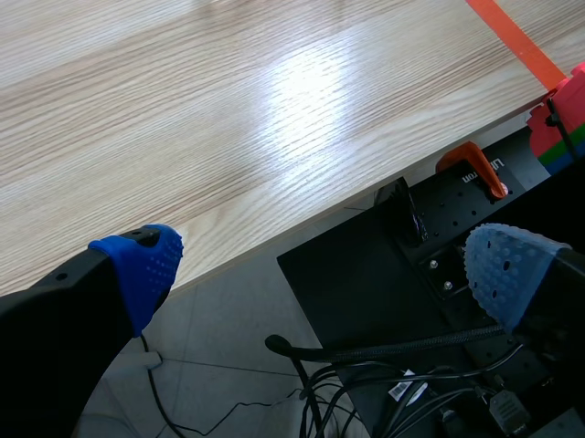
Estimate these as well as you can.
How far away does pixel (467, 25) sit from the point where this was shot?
Roughly 0.282m.

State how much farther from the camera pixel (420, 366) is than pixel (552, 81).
Roughly 0.136m.

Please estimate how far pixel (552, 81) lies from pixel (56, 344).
Roughly 0.335m.

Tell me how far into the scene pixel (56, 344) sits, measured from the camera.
Roughly 0.067m.

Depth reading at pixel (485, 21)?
Roughly 0.283m.

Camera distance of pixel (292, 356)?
Roughly 0.446m.

